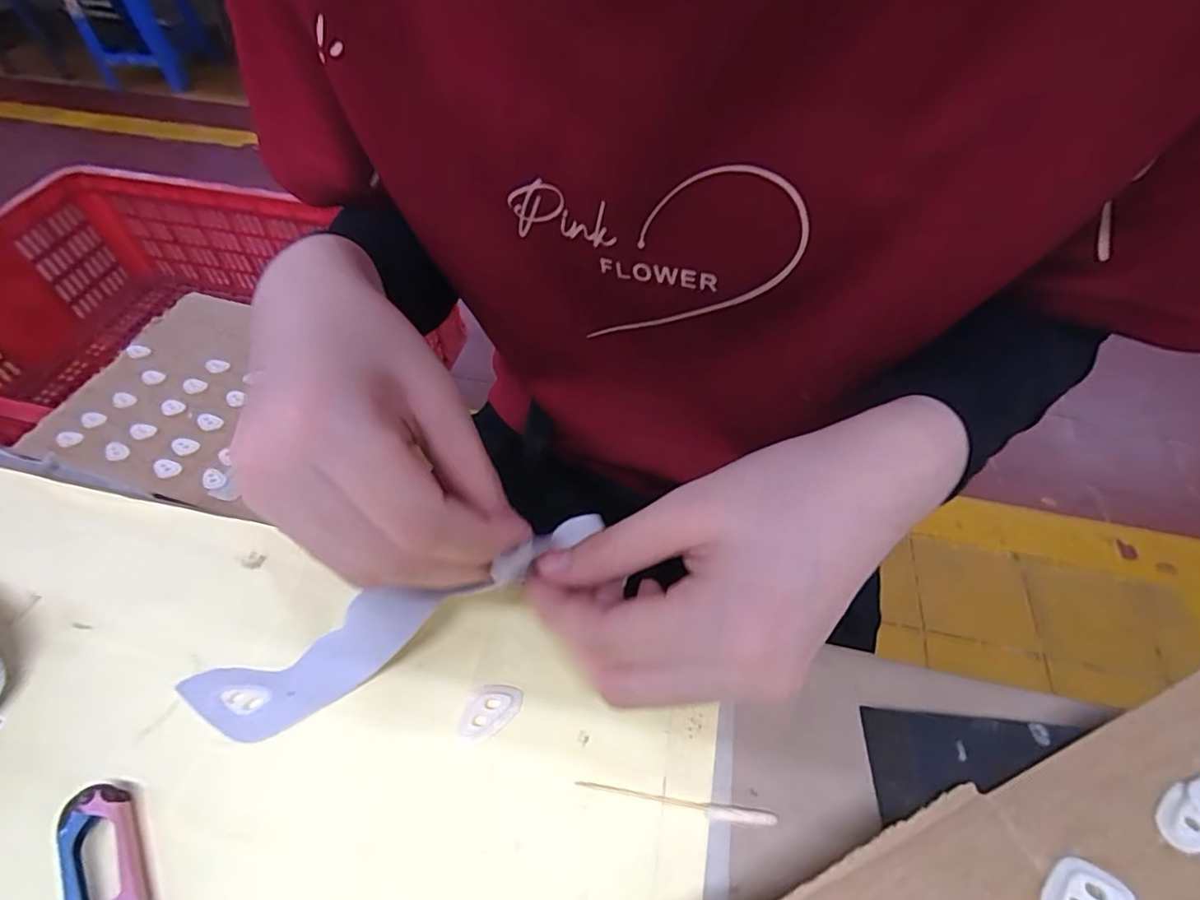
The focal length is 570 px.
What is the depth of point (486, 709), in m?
0.212
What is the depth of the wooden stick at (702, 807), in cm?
19.7
